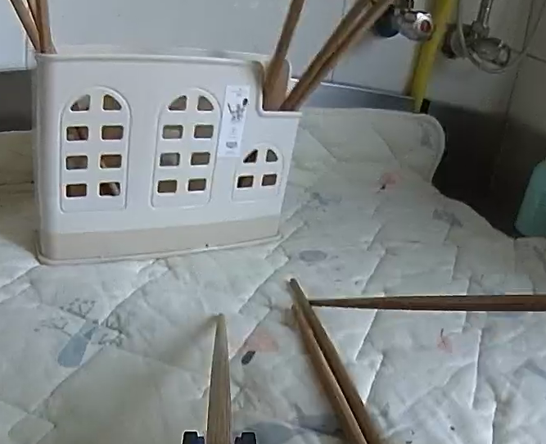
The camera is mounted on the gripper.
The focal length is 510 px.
Question: I'd like the distance from the camera to the spot at (25, 310). Tell me briefly.
Answer: Close to 26.9 cm.

Question: Which is farther away in this picture, the spot at (389, 168) or the spot at (480, 390)? Answer in a sentence.
Answer: It would be the spot at (389, 168).

Question: Say whether the spot at (65, 218) is located less than 20 cm from the camera that shot this.
Answer: No

Question: Work out how far the spot at (282, 305) is from the camera's viewpoint. Tell me briefly.
Answer: About 32.3 cm.

Question: What is the true 3D distance from the spot at (389, 168) to the spot at (282, 305)? Tell me briefly.
Answer: approx 35.0 cm

Question: What is the depth value of the spot at (180, 399)? Answer in a sentence.
Answer: I'd say 22.8 cm.

Question: How far is the spot at (278, 200) from where the picture was taken? Tell me briefly.
Answer: About 40.6 cm from the camera.

Question: How much is the distance from the spot at (25, 310) to the spot at (480, 390)? Tell me briefly.
Answer: approx 27.8 cm

